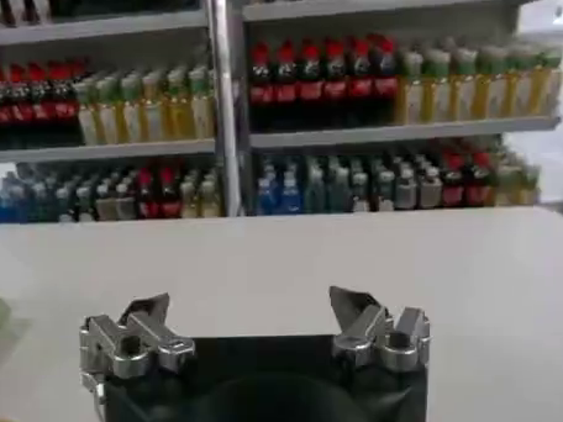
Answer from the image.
Which has the larger distance to the camera, pixel (405, 10) or pixel (554, 248)? Use a full sentence.
Answer:
Looking at pixel (405, 10) and pixel (554, 248), the one further back is pixel (405, 10).
Of the two, pixel (196, 259) and pixel (245, 16), which one is farther back? Use a full sentence.
Answer:
Measured from the camera, the farther of pixel (196, 259) and pixel (245, 16) is pixel (245, 16).
If I'm looking through this camera, how far away is pixel (352, 79)? Use a full sentence.
Answer:
Pixel (352, 79) lies at roughly 121.5 centimetres from the camera.
